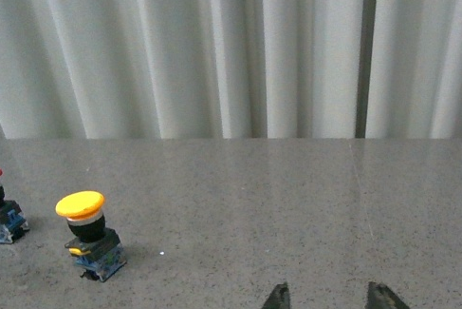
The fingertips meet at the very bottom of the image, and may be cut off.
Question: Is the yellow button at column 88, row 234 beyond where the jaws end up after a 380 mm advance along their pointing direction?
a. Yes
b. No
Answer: b

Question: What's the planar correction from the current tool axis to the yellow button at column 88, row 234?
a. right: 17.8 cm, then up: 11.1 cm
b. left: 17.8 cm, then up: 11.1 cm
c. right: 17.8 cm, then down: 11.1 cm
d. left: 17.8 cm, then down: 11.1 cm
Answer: d

